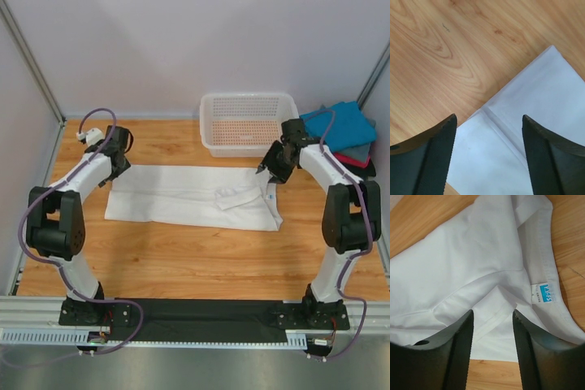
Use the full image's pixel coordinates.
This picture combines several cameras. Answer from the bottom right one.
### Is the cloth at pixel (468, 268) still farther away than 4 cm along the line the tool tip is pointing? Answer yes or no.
yes

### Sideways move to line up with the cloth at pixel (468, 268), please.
left by 3 cm

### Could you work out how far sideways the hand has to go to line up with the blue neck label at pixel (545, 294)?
right by 6 cm

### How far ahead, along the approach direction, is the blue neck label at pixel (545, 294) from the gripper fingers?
approx. 4 cm

